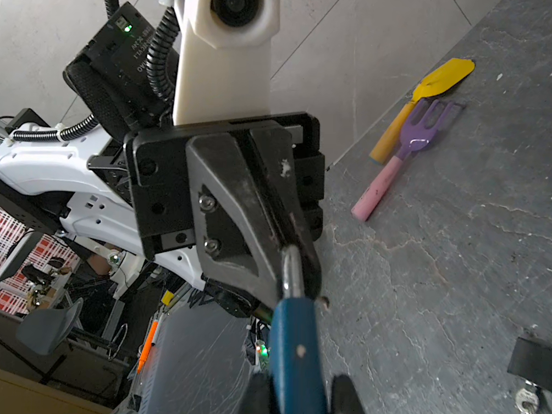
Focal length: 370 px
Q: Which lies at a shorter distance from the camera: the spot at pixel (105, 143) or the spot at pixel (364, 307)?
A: the spot at pixel (105, 143)
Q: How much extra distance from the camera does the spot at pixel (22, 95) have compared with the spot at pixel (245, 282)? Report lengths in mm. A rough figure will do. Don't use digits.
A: five hundred fifty-two millimetres
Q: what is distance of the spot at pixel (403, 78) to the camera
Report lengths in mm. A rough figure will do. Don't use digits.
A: seven hundred two millimetres
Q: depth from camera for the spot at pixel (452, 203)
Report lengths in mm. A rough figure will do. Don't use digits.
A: four hundred twenty-six millimetres
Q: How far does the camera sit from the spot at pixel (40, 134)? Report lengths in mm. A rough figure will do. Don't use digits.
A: three hundred seventy-nine millimetres
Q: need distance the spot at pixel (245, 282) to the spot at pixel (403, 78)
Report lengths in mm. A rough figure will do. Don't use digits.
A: six hundred sixty-eight millimetres
